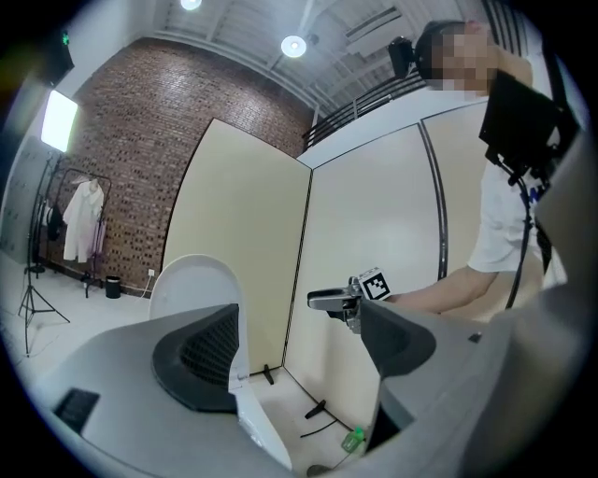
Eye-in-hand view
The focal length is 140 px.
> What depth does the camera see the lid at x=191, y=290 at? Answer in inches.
Its depth is about 16.1 inches.
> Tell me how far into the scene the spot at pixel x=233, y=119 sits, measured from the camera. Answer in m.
The camera is 2.049 meters from the spot at pixel x=233, y=119.
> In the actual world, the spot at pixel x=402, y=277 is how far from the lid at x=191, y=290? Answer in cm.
About 82.8 centimeters, straight-line.
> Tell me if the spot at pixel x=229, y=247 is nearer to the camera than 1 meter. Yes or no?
yes
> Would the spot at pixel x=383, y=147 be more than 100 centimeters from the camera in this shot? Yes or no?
no
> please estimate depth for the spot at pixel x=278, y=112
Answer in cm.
It's about 263.3 centimeters away.
